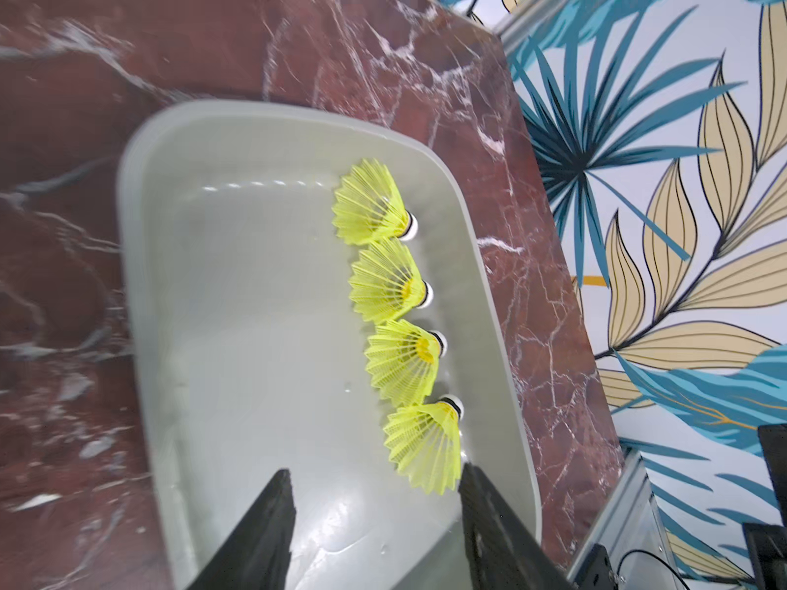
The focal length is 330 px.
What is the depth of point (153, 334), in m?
0.144
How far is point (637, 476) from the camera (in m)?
0.552
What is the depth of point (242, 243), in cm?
23.5
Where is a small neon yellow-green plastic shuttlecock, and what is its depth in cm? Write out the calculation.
Position in the image: (422, 431)
Opposite edges: (385, 442), (460, 445)
Apparent size = √((460 − 385)² + (445 − 442)²) = 75 px
True size ≈ 6.1 cm
Depth = focal length × true size / apparent size = 330 × 6.1 / 75 = 26.8 cm
